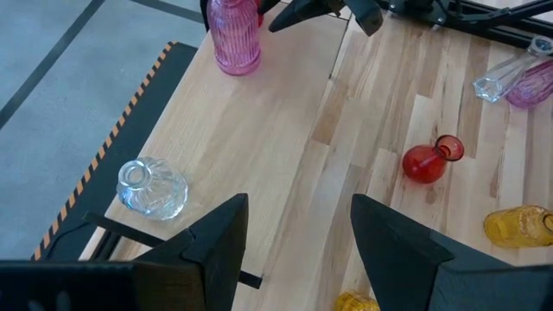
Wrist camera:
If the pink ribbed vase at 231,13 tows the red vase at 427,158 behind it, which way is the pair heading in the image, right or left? Left.
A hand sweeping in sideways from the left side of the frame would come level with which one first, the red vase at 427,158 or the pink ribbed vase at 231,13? The pink ribbed vase.
